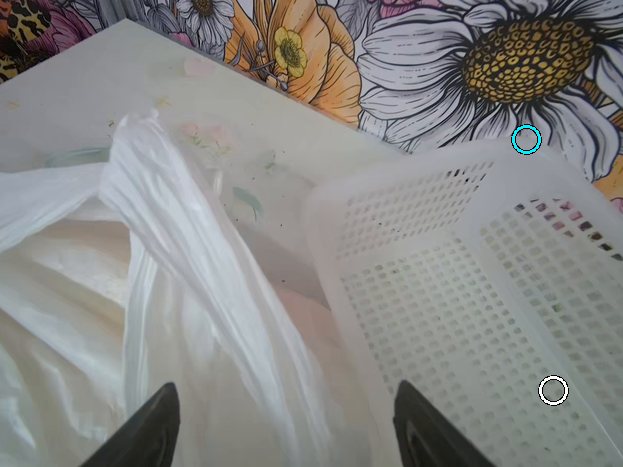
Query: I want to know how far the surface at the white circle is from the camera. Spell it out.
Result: Twenty-seven centimetres
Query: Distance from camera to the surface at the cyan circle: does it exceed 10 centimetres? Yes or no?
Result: Yes
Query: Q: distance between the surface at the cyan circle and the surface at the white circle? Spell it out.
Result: Twenty-three centimetres
